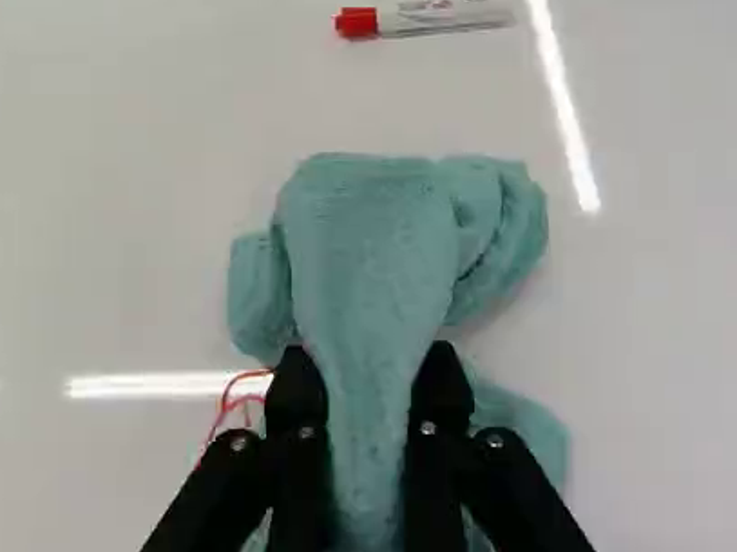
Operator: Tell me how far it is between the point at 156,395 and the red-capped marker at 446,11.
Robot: 29.2 centimeters
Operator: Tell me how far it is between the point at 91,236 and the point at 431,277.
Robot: 20.8 centimeters
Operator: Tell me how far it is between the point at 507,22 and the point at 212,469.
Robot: 32.2 centimeters
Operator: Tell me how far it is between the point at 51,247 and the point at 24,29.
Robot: 20.6 centimeters
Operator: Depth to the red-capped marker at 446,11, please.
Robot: 28.4 centimeters
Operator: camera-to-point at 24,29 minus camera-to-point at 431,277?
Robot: 16.9 centimeters
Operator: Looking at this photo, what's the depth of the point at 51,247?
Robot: 24.5 centimeters
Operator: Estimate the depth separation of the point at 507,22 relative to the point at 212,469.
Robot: 17.7 centimeters
